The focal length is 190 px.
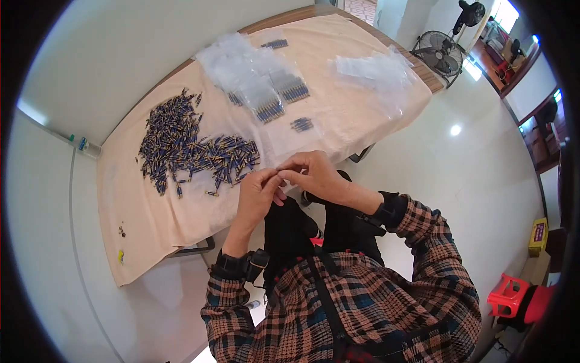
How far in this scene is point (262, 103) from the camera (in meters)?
0.427

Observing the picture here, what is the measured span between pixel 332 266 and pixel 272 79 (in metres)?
0.496

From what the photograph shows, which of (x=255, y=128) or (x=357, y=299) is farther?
(x=255, y=128)

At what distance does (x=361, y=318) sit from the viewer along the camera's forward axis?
18.1 centimetres

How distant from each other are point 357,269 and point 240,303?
0.790ft

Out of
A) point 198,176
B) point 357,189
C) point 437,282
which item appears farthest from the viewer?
point 198,176

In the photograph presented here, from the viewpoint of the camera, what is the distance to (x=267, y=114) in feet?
1.404

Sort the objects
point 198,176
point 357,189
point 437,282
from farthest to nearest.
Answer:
1. point 198,176
2. point 357,189
3. point 437,282

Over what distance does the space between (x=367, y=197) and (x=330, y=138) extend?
169 millimetres

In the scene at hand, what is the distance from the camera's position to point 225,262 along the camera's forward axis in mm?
293

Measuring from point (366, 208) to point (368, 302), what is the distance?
0.512ft

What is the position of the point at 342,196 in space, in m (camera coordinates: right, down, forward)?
(0.084, 0.018, 0.292)

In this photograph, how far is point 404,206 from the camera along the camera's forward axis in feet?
0.943

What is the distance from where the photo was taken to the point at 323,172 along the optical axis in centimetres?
29.3

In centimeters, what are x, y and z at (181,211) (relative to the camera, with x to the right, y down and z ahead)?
(-27.5, 6.7, 40.8)

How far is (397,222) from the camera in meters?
0.289

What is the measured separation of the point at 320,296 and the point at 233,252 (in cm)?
16.0

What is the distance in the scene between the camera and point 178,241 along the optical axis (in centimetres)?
37.9

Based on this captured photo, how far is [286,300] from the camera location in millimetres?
299

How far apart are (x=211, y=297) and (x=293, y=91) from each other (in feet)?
1.668

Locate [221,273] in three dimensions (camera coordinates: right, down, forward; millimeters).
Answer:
(-124, 159, 292)

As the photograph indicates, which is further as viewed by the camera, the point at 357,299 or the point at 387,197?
the point at 387,197
